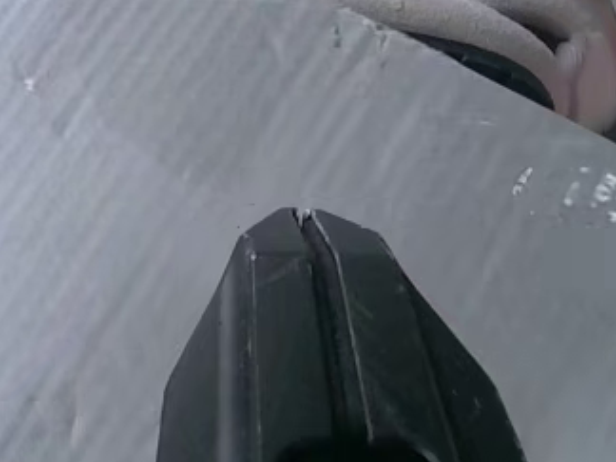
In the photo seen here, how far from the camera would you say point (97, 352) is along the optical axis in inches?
4.55

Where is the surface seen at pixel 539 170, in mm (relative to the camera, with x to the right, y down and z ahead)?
(37, -10, 122)

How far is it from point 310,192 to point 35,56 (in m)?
0.056

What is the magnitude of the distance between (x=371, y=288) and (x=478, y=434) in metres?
0.016

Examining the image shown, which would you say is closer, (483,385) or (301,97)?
(483,385)

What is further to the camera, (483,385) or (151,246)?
(151,246)

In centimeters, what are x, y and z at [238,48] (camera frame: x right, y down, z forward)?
(-1.2, -3.2, 12.9)

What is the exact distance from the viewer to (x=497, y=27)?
0.164 m

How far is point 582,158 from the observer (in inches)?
4.81

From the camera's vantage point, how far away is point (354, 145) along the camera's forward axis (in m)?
0.125

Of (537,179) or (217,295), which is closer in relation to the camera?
(217,295)

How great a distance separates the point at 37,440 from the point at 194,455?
0.059 meters

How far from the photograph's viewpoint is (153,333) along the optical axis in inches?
4.59

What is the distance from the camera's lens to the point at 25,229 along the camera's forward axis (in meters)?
0.122

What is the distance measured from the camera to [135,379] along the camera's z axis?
11.5cm

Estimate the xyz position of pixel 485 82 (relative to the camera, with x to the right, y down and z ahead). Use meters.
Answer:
(0.029, -0.025, 0.126)

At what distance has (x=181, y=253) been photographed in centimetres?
12.0

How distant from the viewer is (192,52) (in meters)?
0.129

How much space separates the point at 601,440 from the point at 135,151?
0.085 meters

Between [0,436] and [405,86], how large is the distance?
0.281 ft
